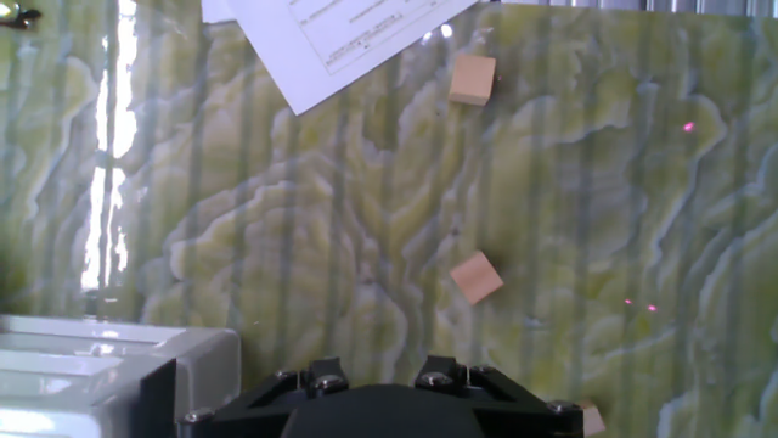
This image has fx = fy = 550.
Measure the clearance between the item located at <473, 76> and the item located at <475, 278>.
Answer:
Approx. 11.3 centimetres.
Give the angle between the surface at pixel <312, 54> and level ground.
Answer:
Approx. 2 deg.
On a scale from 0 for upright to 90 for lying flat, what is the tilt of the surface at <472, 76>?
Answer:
Approx. 85 deg.
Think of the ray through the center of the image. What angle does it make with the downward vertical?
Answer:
Approx. 3 deg.
